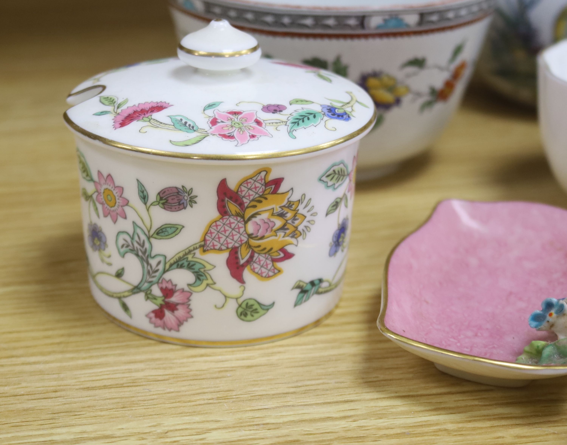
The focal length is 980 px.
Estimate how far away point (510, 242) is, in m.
0.346
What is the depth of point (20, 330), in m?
0.307
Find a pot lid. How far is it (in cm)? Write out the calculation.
Position in the image: (220, 103)
Endpoints: (68, 101), (372, 105)
Span in the image = √((372 - 68)² + (105 - 101)²) = 304 px
Actual span ≈ 9.0 cm
Depth = focal length × actual span / span in the image = 980 × 9.0 / 304 = 29.0 cm
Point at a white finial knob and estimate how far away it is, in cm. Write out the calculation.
Position in the image: (219, 47)
Endpoints: (177, 47), (261, 50)
Span in the image = √((261 - 177)² + (50 - 47)²) = 84 px
Actual span ≈ 2.5 cm
Depth = focal length × actual span / span in the image = 980 × 2.5 / 84 = 29.2 cm
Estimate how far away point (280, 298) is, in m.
0.297
